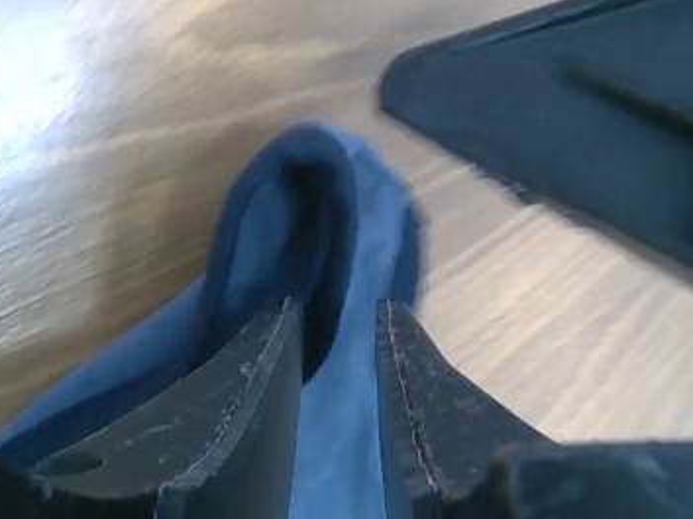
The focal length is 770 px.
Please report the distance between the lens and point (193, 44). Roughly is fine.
approximately 7 inches
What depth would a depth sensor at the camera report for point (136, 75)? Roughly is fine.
approximately 6 inches
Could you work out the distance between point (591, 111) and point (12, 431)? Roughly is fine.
approximately 5 inches
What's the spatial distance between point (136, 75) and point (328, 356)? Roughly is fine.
approximately 3 inches
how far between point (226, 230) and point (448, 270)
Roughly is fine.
approximately 3 inches
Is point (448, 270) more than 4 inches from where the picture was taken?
yes
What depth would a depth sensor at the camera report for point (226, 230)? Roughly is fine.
approximately 7 inches
